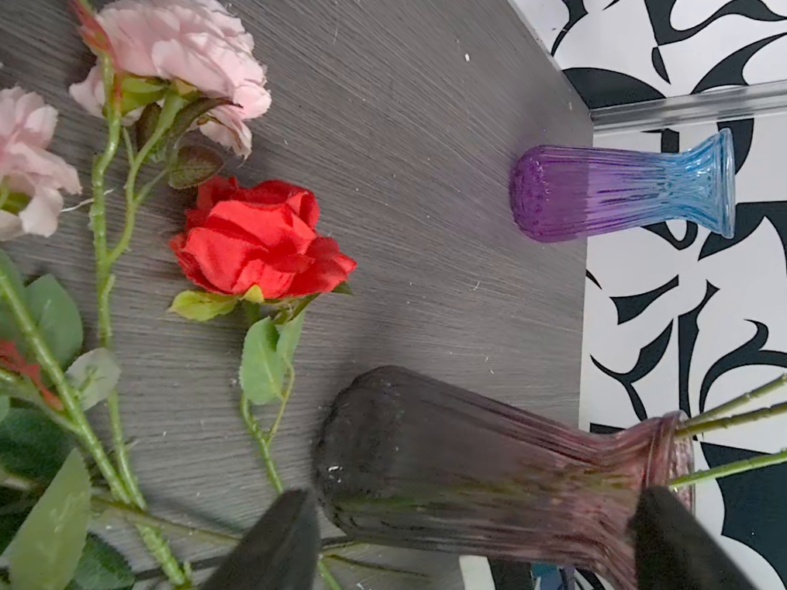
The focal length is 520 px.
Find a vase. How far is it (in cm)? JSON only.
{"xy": [578, 190], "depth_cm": 54.9}
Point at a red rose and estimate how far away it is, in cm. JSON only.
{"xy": [252, 241], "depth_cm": 23.7}
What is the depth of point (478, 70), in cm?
53.5
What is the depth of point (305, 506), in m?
0.091
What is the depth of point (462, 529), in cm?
28.3
